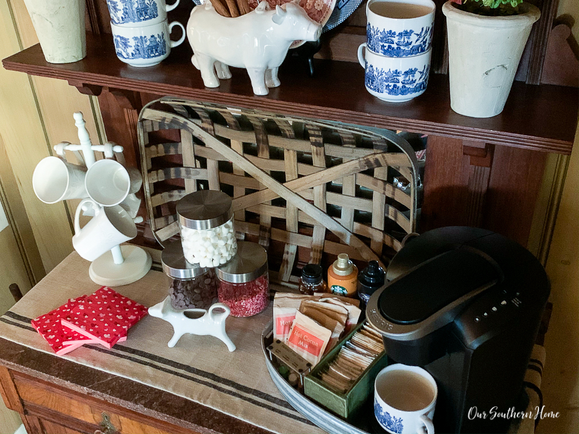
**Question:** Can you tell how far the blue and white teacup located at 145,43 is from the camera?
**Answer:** 133.2 centimetres

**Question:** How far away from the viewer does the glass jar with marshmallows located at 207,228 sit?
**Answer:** 141.8 centimetres

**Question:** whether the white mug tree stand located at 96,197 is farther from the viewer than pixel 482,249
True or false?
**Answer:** true

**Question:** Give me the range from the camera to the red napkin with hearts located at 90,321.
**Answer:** 145.7 centimetres

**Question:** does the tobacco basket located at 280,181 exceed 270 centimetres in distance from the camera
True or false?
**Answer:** false

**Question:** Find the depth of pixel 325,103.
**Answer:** 124.9 centimetres

